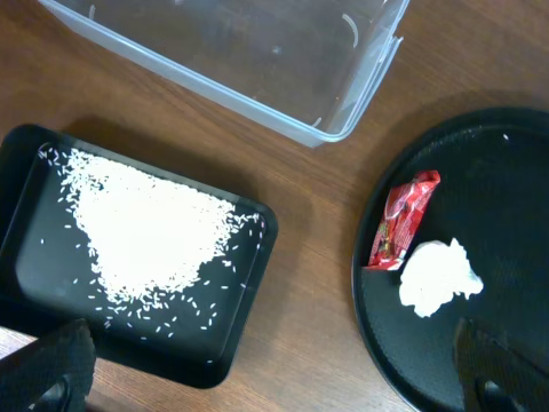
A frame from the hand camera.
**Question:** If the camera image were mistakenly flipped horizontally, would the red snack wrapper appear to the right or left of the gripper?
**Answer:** left

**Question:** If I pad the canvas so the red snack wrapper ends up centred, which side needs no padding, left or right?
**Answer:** left

